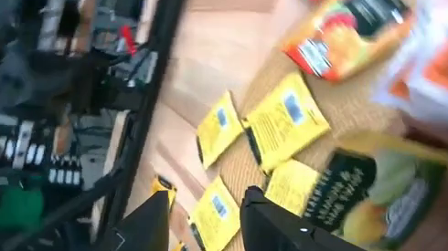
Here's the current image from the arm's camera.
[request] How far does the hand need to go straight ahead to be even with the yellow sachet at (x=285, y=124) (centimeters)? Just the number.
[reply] 14.7
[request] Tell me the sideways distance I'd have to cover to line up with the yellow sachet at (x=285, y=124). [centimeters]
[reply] 7.7 to the right
